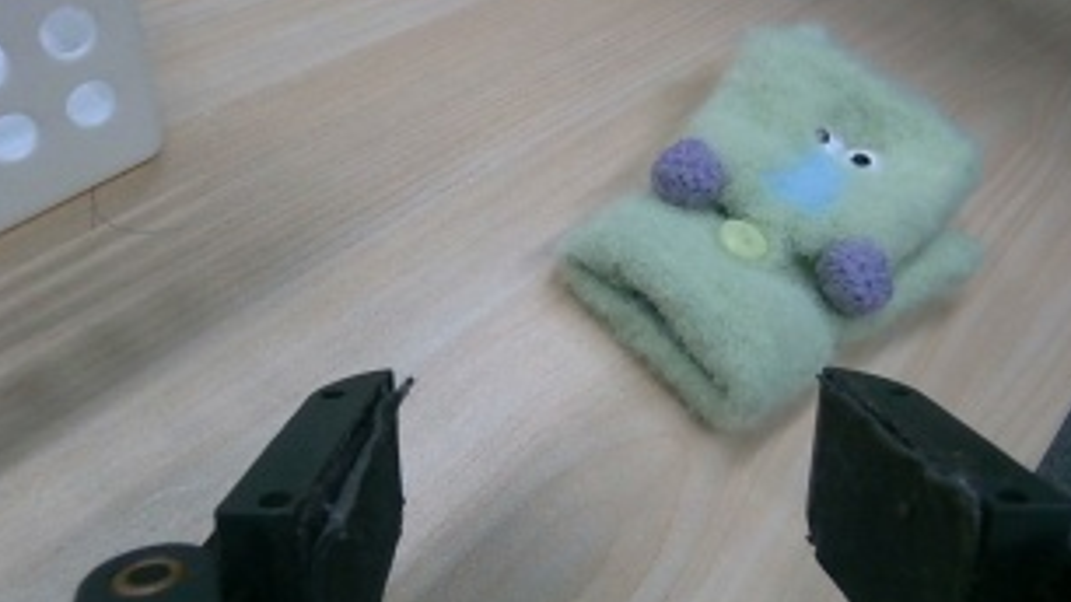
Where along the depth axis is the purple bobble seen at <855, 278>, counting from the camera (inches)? 6.3 in
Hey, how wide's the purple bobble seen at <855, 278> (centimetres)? 1.5 cm
